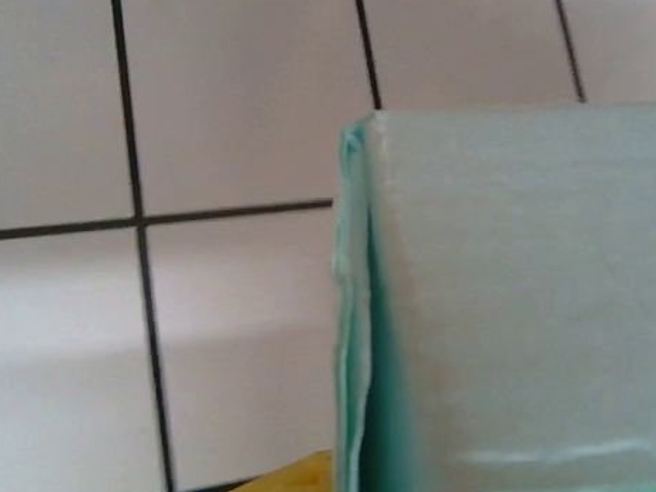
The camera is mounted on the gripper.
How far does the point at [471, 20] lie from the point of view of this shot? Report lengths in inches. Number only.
10.1
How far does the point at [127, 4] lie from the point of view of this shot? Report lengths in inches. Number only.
9.0
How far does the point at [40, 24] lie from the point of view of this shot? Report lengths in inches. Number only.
8.7
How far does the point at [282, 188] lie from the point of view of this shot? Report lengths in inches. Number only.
8.8
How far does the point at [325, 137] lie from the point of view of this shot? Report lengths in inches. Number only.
9.1
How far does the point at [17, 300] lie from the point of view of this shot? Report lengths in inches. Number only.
7.8
